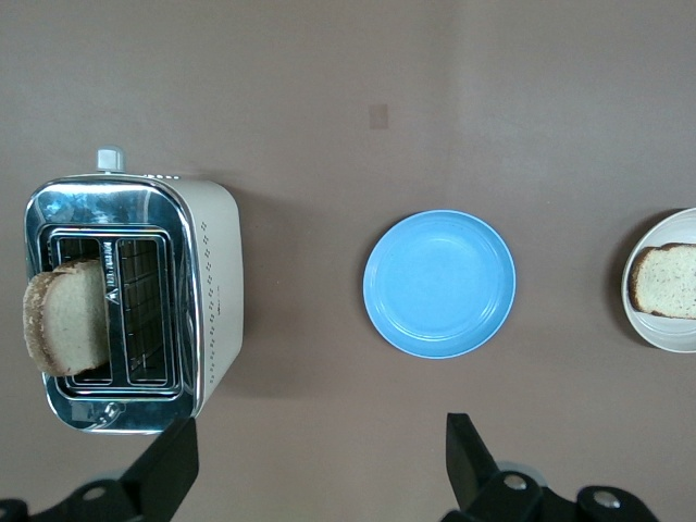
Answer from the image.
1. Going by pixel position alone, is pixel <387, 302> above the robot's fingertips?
yes
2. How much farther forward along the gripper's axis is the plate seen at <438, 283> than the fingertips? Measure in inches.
15.7 in
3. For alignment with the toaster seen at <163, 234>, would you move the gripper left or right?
left
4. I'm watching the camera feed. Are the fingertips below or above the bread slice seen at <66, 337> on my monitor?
below
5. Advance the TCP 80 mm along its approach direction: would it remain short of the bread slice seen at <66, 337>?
yes
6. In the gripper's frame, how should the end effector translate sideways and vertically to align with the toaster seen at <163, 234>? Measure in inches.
left by 6.1 in; up by 2.8 in
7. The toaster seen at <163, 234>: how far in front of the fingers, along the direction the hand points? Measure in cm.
21.2 cm
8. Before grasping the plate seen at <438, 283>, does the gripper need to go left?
no
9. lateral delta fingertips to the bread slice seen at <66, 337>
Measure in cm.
left by 23.7 cm
